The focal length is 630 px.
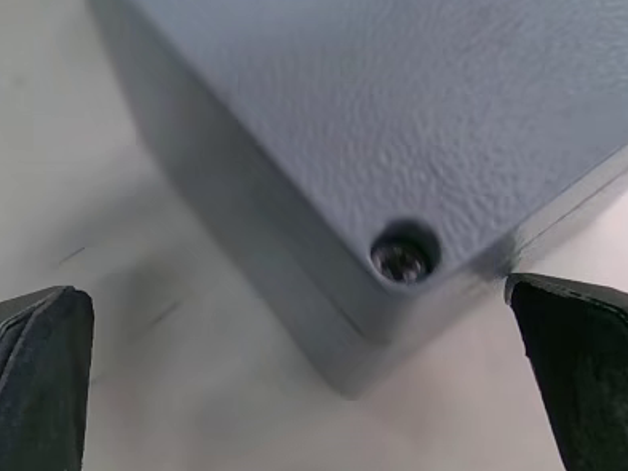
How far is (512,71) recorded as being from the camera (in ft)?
0.28

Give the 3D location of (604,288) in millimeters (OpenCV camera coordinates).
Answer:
(39, 7, 90)

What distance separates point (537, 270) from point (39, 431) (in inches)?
3.75

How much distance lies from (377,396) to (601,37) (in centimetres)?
6.8

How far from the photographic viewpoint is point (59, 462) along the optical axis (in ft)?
0.25

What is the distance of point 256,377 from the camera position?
0.12m

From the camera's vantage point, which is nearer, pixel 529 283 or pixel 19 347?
pixel 19 347

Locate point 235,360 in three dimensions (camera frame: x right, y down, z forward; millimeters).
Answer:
(-15, 24, 118)

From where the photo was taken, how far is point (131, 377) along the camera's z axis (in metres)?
0.12

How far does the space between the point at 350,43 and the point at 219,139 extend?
0.070ft

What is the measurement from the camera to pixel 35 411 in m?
0.07

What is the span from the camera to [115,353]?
4.58 inches

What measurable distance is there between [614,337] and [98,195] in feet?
0.32

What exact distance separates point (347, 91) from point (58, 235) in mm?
74

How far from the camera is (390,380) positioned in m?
0.12

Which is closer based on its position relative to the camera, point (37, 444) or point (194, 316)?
point (37, 444)

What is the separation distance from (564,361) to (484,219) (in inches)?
1.14

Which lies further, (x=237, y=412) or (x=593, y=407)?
(x=237, y=412)

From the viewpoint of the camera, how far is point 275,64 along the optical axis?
0.268 feet

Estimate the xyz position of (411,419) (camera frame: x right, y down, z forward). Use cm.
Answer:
(1.7, 3.3, 11.4)

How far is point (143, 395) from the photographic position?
0.11 m
